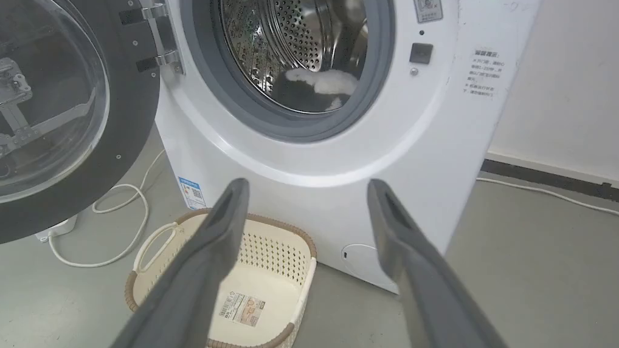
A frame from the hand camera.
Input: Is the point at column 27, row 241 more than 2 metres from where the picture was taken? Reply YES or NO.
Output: NO.
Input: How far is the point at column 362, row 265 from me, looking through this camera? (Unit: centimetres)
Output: 58.3 centimetres.
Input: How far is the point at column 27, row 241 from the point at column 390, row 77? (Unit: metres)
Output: 0.979 metres.
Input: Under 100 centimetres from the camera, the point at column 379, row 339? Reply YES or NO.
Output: YES.
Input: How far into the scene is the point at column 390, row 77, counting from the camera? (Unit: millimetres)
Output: 373 millimetres.
